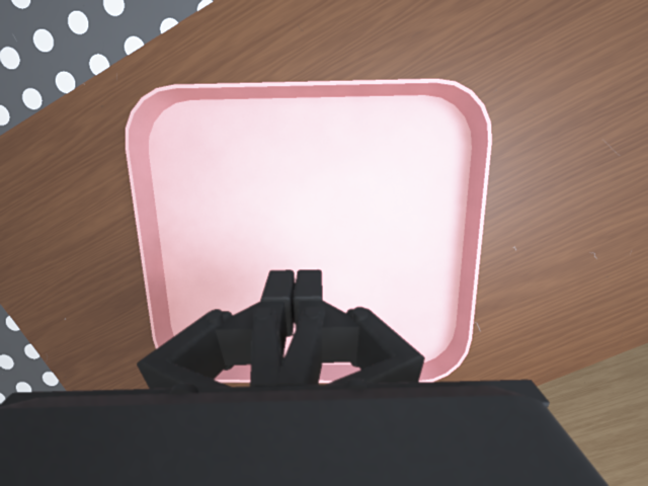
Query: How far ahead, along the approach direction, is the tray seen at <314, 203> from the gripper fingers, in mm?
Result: About 88mm, forward only.
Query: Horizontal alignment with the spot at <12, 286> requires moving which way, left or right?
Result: I'm going with left.
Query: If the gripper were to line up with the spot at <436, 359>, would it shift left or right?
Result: Looks like right.
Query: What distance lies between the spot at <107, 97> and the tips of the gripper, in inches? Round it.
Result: About 8in from the spot at <107, 97>.
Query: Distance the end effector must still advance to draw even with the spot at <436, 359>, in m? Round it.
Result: Around 0.04m to go.
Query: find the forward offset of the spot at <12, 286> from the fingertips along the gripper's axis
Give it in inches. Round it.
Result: 3in or so.
